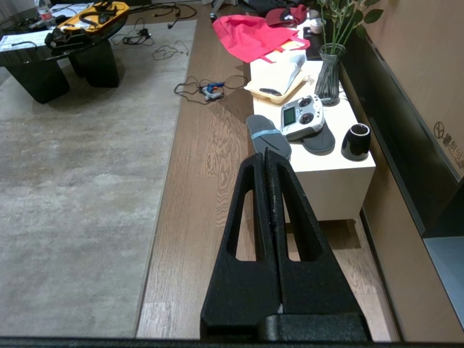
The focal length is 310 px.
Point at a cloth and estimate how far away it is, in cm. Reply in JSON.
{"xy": [250, 39], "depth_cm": 165.2}
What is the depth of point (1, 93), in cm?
231.0
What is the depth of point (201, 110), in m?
1.961
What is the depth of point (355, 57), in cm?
131.7
